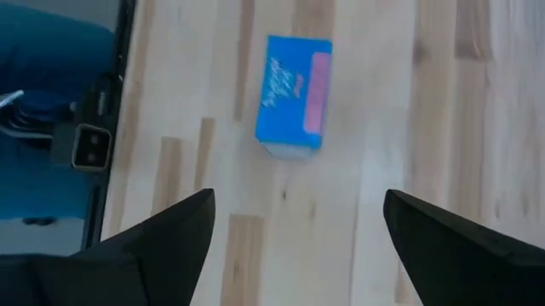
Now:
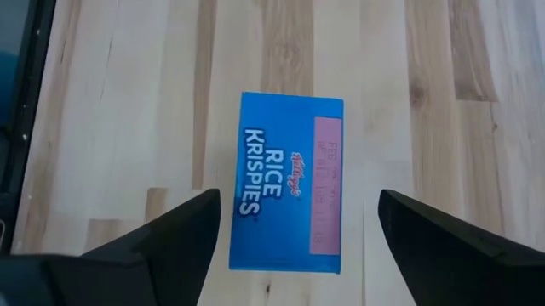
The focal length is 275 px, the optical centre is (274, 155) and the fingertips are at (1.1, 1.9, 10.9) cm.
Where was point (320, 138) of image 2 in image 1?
[316, 66]
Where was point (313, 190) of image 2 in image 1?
[308, 95]
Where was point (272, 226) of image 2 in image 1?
[284, 119]
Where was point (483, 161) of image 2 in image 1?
[471, 112]
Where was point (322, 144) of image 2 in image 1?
[317, 69]
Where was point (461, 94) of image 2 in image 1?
[459, 54]
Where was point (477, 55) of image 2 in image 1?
[480, 20]
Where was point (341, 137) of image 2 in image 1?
[330, 66]
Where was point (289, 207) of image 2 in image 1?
[293, 104]
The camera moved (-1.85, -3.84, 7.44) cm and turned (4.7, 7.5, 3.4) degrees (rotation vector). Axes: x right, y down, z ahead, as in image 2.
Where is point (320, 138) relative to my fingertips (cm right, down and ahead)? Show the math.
Match in image 1: (316, 66)
Lens distortion: small
With the camera's turn undone = (316, 66) rotated by (-4.7, -7.5, -3.4) degrees = (275, 90)
Disparity in y = 90 − 138 = -48 px
Pixels from centre = 90 − 155 = -65 px
Depth = (focal length × move down − pixels from centre × move ahead) / disparity = (275 × (-3.84) − (-65) × 7.44) / (-48) = (-1056 − (-483.6)) / (-48) = -572.4 / (-48) = 11.9 cm
Right of the camera = (x − centre x) × depth / focal length = (320 − 274) × 11.9 / 275 = 2.0 cm
Down from the camera = (y − centre y) × depth / focal length = (138 − 155) × 11.9 / 275 = -0.7 cm
From the fingertips = (right, down, depth) − fingertips = (2.0, -0.7, 11.9) − (1.1, 1.9, 10.9) = (0.9, -2.6, 1.0) cm
If I closed now, would that point be between the fingertips? no
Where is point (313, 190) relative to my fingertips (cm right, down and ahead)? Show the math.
Match in image 1: (308, 95)
Lens distortion: small
With the camera's turn undone = (308, 95) rotated by (-4.7, -7.5, -3.4) degrees = (269, 118)
Disparity in y = 118 − 190 = -72 px
Pixels from centre = 118 − 155 = -37 px
Depth = (focal length × move down − pixels from centre × move ahead) / disparity = (275 × (-3.84) − (-37) × 7.44) / (-72) = (-1056 − (-275.28)) / (-72) = -780.72 / (-72) = 10.8 cm
Right of the camera = (x − centre x) × depth / focal length = (313 − 274) × 10.8 / 275 = 1.5 cm
Down from the camera = (y − centre y) × depth / focal length = (190 − 155) × 10.8 / 275 = 1.4 cm
From the fingertips = (right, down, depth) − fingertips = (1.5, 1.4, 10.8) − (1.1, 1.9, 10.9) = (0.4, -0.5, -0.1) cm
If I closed now, would that point be between the fingertips? yes
